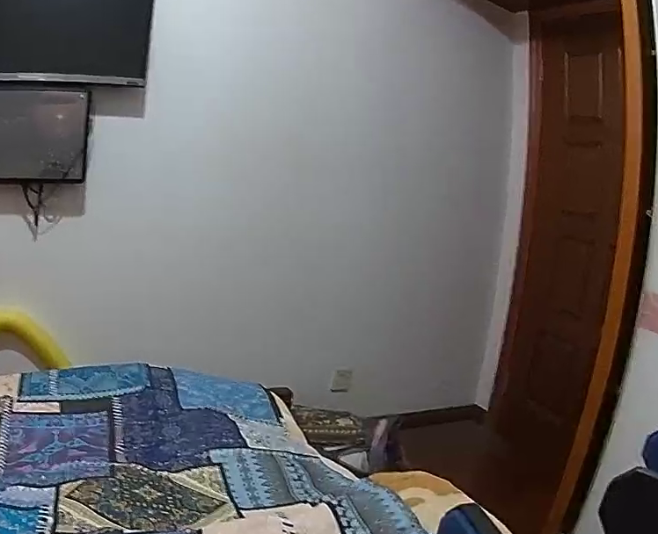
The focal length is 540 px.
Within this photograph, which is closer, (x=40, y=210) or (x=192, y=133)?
(x=40, y=210)

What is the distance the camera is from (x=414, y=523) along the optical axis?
57.8 centimetres

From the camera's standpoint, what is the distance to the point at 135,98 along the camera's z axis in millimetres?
1583

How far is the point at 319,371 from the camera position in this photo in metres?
2.095

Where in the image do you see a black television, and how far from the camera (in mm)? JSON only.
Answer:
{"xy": [32, 19], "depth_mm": 1307}

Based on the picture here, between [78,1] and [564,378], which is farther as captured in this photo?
[564,378]

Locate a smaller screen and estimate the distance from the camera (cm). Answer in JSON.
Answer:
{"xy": [25, 133], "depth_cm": 135.2}

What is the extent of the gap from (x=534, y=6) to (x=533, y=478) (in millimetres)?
2124

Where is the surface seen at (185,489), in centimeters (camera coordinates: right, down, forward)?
(-18.6, 29.6, 65.7)

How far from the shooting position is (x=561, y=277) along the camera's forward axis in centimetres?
221.7

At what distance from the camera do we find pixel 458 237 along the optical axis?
93.32 inches

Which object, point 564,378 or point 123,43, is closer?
point 123,43

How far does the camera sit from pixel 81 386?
915mm

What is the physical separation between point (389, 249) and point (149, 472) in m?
1.611

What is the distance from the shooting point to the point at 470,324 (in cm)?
250.8

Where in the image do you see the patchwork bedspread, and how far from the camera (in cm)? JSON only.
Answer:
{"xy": [127, 492], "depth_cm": 59.7}

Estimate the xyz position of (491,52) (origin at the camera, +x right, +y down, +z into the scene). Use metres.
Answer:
(0.797, -1.023, 2.347)

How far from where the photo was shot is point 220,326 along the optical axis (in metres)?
1.843

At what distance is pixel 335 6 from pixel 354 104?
15.55 inches

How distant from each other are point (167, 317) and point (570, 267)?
1659 millimetres
